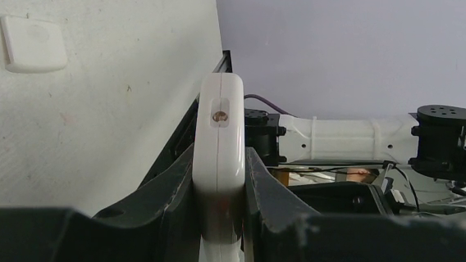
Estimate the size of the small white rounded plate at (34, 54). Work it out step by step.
Physical size ≈ 3.7 cm
Edge pixels: (30, 19), (37, 73)
Size in pixels = √((37 − 30)² + (73 − 19)²) = 54 px
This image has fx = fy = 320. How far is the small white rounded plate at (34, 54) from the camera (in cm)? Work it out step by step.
Distance from the camera = focal length × physical size ÷ size in pixels = 320 × 3.7 ÷ 54 = 21.9 cm
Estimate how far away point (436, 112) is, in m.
0.429
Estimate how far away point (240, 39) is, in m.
0.762
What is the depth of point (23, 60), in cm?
20.9
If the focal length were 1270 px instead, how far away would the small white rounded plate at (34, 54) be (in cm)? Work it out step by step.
Distance from the camera = focal length × physical size ÷ size in pixels = 1270 × 3.7 ÷ 54 = 87.0 cm
